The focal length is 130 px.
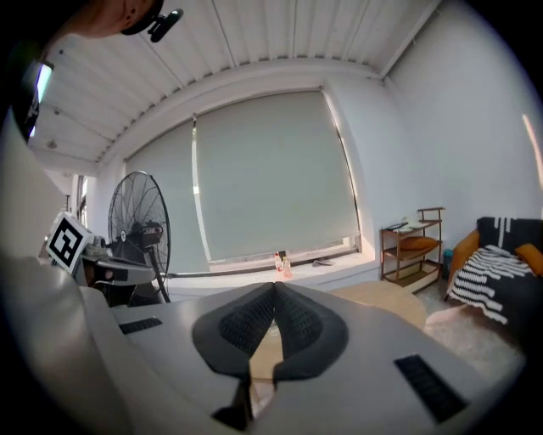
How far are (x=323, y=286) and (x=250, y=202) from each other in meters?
1.22

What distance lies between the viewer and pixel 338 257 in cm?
151.4

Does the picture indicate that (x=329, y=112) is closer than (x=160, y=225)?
No

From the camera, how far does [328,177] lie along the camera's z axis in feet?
4.63

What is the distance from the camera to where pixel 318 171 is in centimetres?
141.6

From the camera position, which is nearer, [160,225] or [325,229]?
[160,225]

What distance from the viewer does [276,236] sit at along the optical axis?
1.46 metres

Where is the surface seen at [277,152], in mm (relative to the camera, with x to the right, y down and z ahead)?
(55, -772, 1436)

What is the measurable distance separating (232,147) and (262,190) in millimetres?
701

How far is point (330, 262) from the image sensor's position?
4.679ft

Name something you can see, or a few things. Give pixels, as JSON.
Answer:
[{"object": "black pedestal fan", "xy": [140, 230]}, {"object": "ribbed white ceiling", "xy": [255, 43]}]

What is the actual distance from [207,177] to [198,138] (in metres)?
0.65

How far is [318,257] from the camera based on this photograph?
1.54m

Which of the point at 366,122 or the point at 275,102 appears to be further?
the point at 275,102

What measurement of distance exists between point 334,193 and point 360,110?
1.17 m

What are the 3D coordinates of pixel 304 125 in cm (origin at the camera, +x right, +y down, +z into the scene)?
(40.8, -117.6, 141.3)

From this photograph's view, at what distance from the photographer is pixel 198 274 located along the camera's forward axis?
163.5 centimetres

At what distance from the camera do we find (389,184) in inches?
44.58
